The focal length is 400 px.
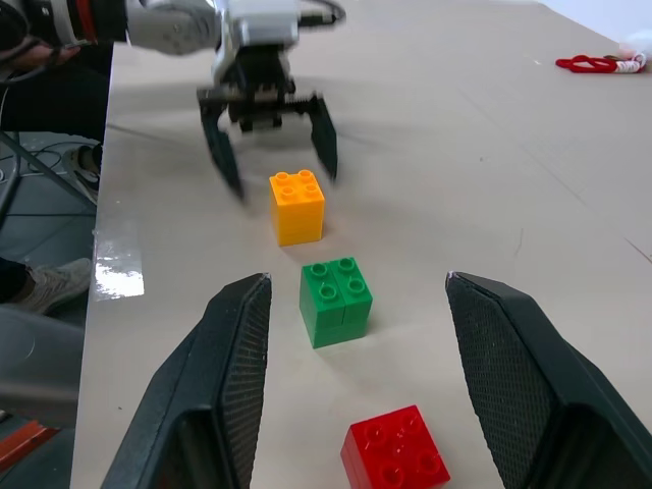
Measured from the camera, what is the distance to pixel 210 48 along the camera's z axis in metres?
0.333

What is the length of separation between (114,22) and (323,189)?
0.204 meters

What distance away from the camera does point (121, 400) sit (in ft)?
0.640

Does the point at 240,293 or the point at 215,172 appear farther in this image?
the point at 215,172

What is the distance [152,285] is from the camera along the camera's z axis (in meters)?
0.244

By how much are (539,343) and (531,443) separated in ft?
0.053

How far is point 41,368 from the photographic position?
34.9 centimetres

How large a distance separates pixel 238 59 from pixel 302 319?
18.0 centimetres

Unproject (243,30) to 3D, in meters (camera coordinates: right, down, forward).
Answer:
(-0.047, -0.130, 0.243)

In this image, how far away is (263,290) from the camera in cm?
9.0

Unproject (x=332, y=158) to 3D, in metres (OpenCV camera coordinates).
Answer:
(0.009, -0.065, 0.307)

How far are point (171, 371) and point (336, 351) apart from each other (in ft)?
0.535

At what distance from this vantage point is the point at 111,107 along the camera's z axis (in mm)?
383

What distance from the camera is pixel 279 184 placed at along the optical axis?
0.261 metres

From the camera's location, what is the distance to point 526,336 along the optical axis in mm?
68

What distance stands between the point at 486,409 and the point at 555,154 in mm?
377

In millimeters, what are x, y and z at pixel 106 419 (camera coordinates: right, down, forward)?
(-102, 83, 189)

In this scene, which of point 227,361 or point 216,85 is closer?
point 227,361

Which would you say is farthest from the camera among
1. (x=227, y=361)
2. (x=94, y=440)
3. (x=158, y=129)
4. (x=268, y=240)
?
(x=158, y=129)

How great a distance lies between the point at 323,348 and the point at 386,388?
39mm

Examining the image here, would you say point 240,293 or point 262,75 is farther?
point 262,75

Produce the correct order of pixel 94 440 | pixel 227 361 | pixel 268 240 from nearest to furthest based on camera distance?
pixel 227 361, pixel 94 440, pixel 268 240

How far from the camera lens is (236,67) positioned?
27.9cm
